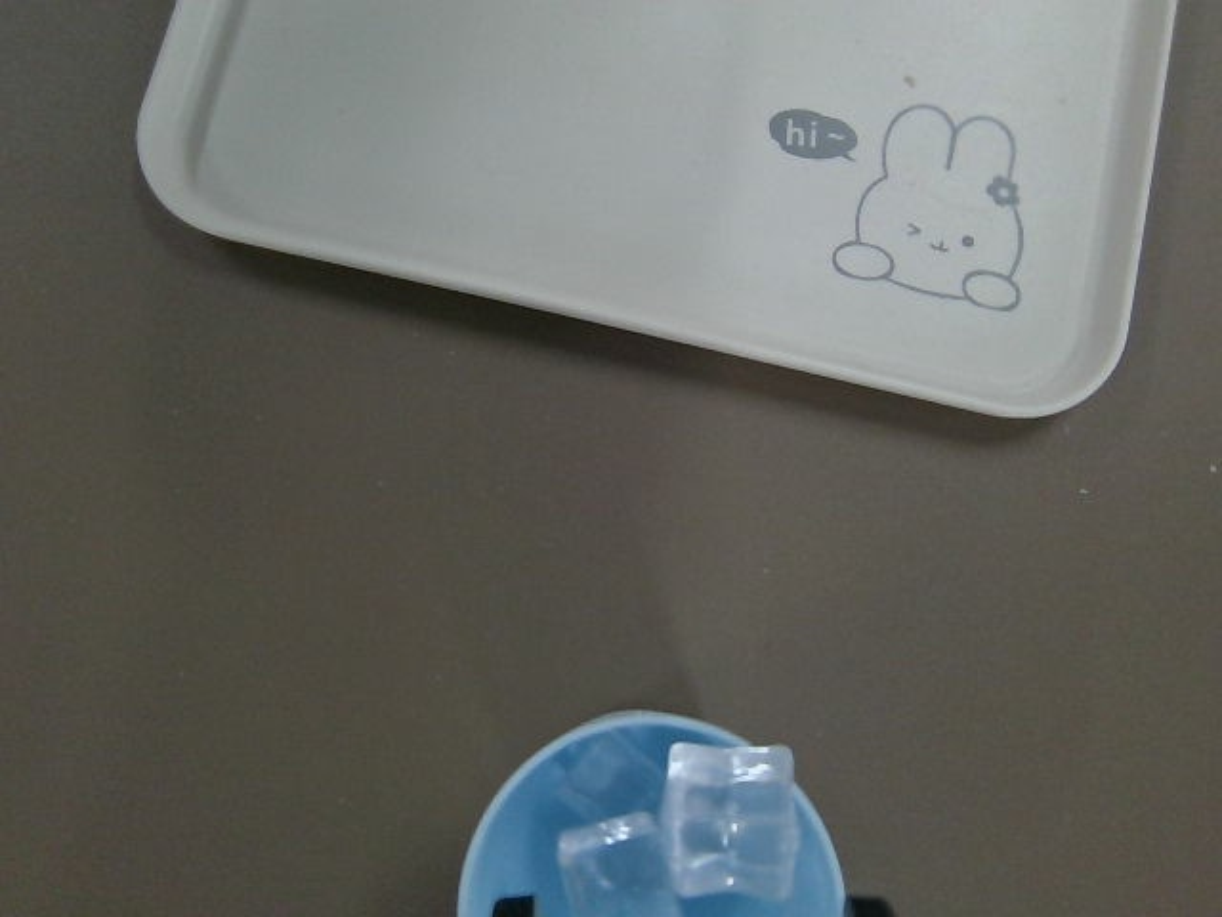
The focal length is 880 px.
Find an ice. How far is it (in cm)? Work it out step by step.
Pixel: (728, 803)
Edges: (661, 819), (796, 825)
Size in the image = √((796 - 661)² + (825 - 819)²) = 135 px
Actual size ≈ 2.9 cm
Depth = focal length × actual size / size in the image = 880 × 2.9 / 135 = 18.9 cm
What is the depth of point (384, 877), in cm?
25.2
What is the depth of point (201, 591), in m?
0.262
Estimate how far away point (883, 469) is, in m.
0.271
